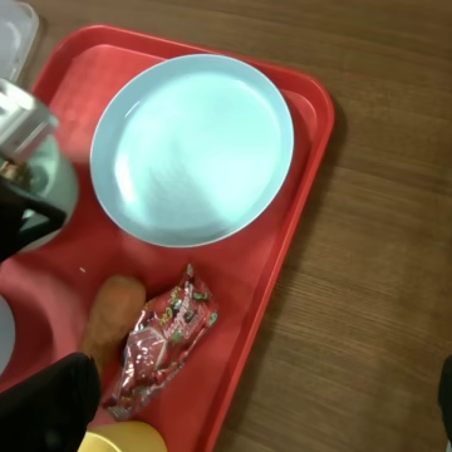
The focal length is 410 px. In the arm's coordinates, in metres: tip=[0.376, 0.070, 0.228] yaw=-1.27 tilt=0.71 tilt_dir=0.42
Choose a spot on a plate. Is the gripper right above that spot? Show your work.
Plate: at (192, 146)
Where the gripper would land: (297, 350)
Offset right in the picture ≈ -0.094 m
Offset up in the picture ≈ 0.180 m
Picture right, in the arm's axes = (cos(yaw), sin(yaw)) = (cos(-1.27), sin(-1.27)) = (0.296, -0.955)
Picture up, in the arm's axes = (-sin(yaw), cos(yaw)) = (0.955, 0.296)
Move = offset right × picture right + offset up × picture up = -0.094 × (0.296, -0.955) + 0.180 × (0.955, 0.296) = (0.144, 0.143) m
Target = tip + move = (0.376, 0.070) + (0.144, 0.143) = (0.520, 0.213) m
Distance to move = √(0.144² + 0.143²) = 0.203 m
Lined up (within 0.02 m)? 0.203 ≥ 0.02, so no
